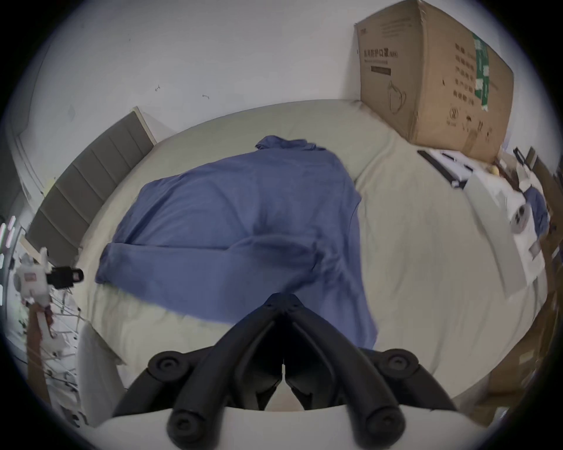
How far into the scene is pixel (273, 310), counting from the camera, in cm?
8.3 centimetres

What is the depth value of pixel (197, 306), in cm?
19.8 centimetres

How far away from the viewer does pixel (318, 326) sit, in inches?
2.6 inches

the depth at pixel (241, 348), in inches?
2.1 inches

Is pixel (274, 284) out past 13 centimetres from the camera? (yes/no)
yes

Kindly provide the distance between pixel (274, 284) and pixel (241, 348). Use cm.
14.7 centimetres

